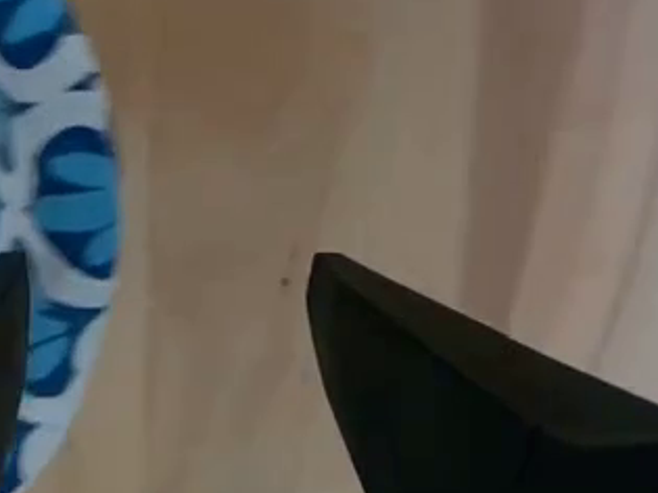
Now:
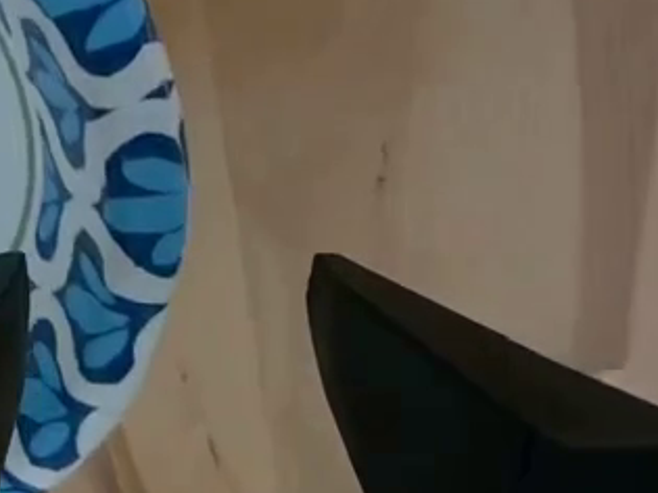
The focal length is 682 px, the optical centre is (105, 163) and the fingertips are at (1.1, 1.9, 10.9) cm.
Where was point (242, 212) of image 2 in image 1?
[153, 300]
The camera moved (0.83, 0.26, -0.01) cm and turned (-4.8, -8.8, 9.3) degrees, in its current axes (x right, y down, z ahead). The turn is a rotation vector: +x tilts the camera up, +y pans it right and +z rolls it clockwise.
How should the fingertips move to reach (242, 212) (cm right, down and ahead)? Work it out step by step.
Same point in image 1: (153, 300)
Lens distortion: small
Without the rotation = (153, 300) rotated by (4.8, 8.8, -9.3) degrees = (276, 226)
Shift in x = 276 - 242 = 34 px
Pixels from centre = 276 - 105 = 171 px
Depth = (focal length · move right - pixels from centre · move ahead) / shift = (682 · 0.83 - 171 · (-0.01)) / 34 = (566.06 - (-1.71)) / 34 = 567.77 / 34 = 16.7 cm
Right of the camera = (x - centre x) · depth / focal length = (242 - 105) · 16.7 / 682 = 3.4 cm
Down from the camera = (y - centre y) · depth / focal length = (212 - 163) · 16.7 / 682 = 1.2 cm
From the fingertips = (right, down, depth) - fingertips = (3.4, 1.2, 16.7) - (1.1, 1.9, 10.9) = (2.3, -0.7, 5.8) cm
Is that point where the fingertips would close? no
